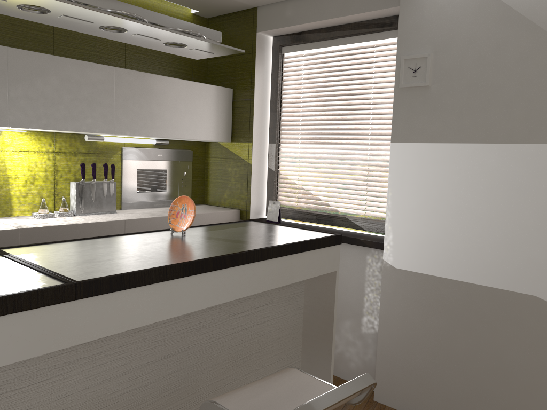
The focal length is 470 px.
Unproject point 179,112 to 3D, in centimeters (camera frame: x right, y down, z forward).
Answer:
(-69, -67, 347)

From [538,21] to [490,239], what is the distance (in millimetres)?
1115

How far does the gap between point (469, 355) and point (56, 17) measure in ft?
8.41

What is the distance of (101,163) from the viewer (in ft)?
11.1

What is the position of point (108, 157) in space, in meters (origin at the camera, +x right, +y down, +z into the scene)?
(-1.20, -0.34, 3.43)

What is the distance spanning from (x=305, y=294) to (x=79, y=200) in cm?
163

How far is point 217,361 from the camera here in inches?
86.7

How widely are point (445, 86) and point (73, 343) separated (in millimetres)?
2250

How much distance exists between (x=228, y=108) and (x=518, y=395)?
2.78 m

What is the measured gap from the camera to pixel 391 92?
3170 millimetres

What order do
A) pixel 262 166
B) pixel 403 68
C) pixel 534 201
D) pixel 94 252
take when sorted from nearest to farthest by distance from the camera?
pixel 94 252, pixel 534 201, pixel 403 68, pixel 262 166

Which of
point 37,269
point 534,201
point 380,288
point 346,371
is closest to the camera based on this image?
point 37,269

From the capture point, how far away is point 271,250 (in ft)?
6.86

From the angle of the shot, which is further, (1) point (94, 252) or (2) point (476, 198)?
(2) point (476, 198)

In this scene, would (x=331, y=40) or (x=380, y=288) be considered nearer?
(x=380, y=288)

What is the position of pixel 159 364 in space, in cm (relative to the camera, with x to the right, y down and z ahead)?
(-47, 65, 195)

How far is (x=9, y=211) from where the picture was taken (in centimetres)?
296

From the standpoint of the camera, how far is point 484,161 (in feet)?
8.28

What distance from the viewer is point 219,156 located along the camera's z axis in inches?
158

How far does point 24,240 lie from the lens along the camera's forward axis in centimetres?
260

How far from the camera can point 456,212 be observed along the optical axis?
2636 millimetres

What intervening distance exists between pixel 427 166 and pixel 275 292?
113 cm

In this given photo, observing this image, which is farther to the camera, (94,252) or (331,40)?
(331,40)
